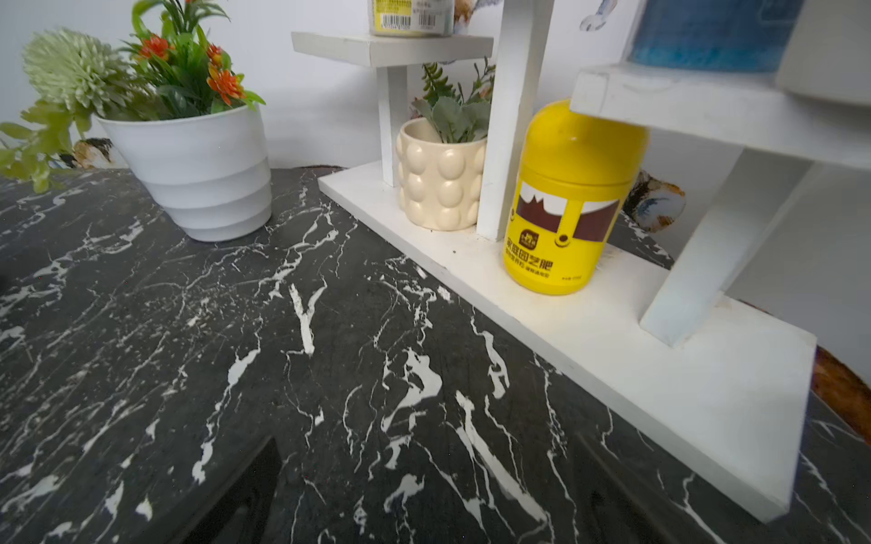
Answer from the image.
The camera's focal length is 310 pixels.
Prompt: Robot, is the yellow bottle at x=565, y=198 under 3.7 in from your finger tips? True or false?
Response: False

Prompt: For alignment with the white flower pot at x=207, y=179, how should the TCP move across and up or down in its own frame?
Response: Move the gripper 198 mm to the left and 37 mm up.

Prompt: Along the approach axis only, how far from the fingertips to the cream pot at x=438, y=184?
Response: 227 mm.

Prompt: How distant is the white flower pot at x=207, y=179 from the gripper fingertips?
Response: That's about 299 mm.

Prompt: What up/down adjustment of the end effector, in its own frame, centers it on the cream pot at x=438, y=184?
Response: The up/down offset of the cream pot at x=438, y=184 from the tool axis, in the gripper frame, is 32 mm up.

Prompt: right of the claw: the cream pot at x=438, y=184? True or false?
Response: True

